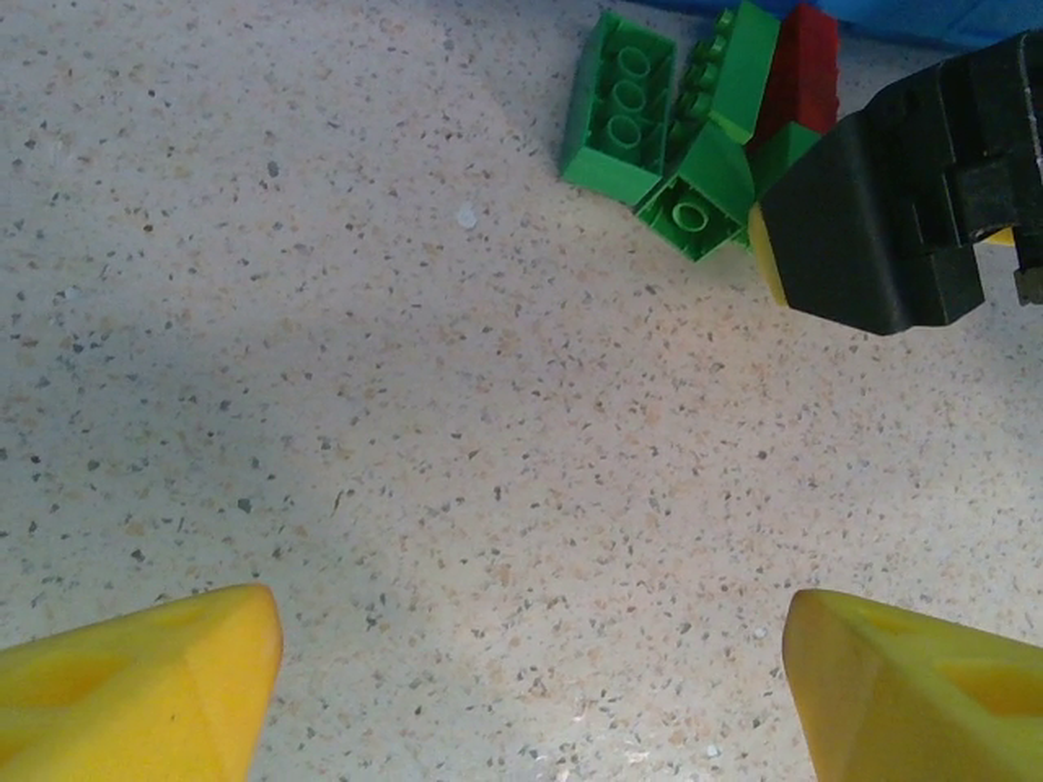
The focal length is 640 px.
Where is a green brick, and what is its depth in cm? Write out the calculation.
Position in the image: (701, 204)
Edge pixels: (672, 242), (744, 152)
Apparent size = sqrt((744 - 672)**2 + (242 - 152)**2) = 115 px
Real size ~ 4.0 cm
Depth = focal length * real size / apparent size = 640 * 4.0 / 115 = 22.3 cm
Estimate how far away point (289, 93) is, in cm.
20.8
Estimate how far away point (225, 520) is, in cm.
17.1
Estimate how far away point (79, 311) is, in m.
0.172
